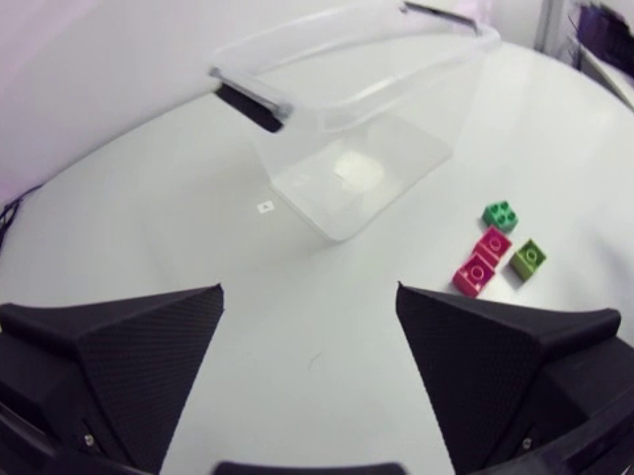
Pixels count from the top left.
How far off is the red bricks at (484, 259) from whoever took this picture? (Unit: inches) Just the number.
10.3
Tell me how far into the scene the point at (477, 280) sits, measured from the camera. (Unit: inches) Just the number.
10.1
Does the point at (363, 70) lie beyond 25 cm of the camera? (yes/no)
Yes.
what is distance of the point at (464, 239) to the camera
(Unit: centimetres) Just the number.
30.1
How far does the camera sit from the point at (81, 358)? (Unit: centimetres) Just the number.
4.1
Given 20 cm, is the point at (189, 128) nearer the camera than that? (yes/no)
No.
